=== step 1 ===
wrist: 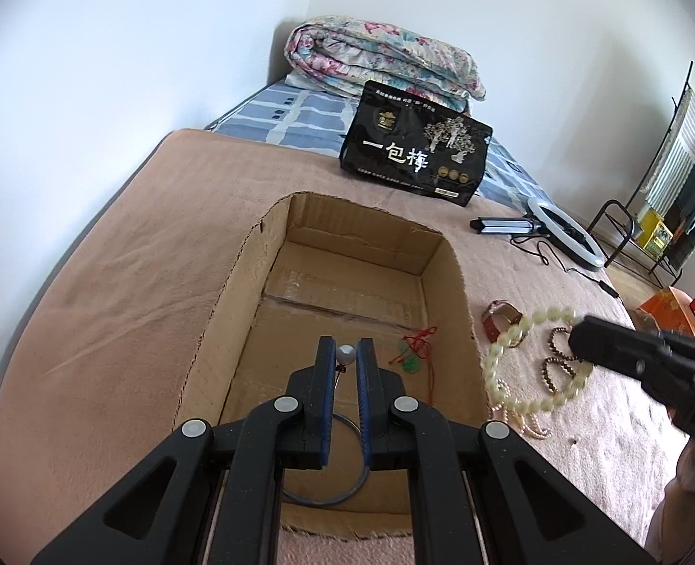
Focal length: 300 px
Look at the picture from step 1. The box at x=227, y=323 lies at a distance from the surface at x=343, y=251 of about 160 millimetres.
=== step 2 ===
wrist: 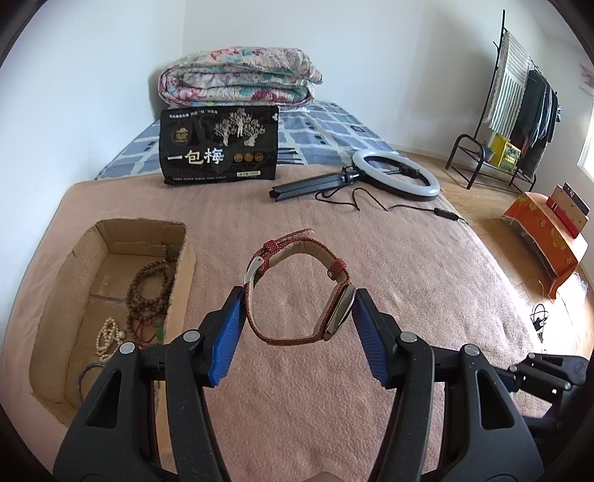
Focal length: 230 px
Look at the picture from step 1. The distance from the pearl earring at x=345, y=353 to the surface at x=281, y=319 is 136 millimetres.
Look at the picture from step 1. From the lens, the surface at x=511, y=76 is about 1139 millimetres away.
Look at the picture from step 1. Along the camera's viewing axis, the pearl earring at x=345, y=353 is 119 millimetres out.
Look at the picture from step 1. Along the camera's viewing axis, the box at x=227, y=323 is 184 millimetres out.
